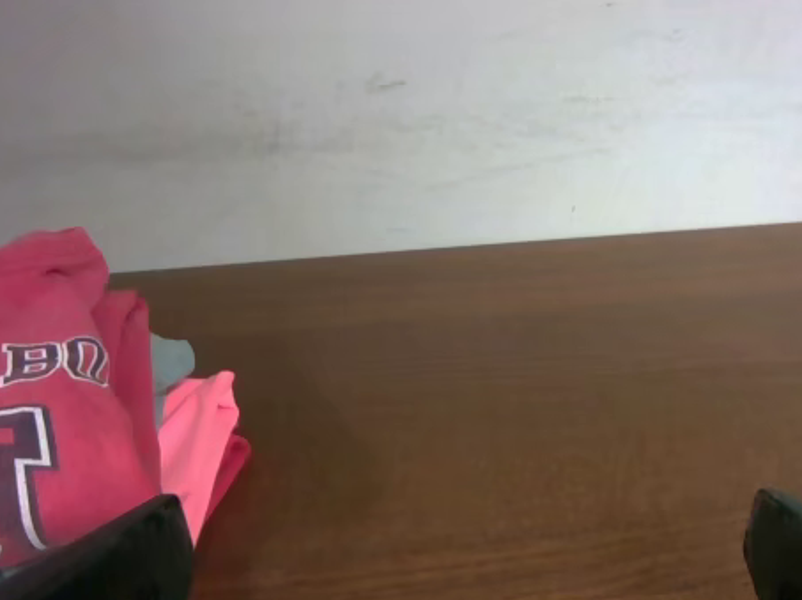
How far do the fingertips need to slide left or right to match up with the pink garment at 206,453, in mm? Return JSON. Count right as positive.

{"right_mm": -149}

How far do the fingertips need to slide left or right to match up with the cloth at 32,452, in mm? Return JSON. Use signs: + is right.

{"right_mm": -152}

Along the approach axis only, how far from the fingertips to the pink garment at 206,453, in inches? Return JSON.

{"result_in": 7.2}

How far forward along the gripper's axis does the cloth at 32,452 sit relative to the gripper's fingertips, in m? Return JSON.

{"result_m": 0.086}

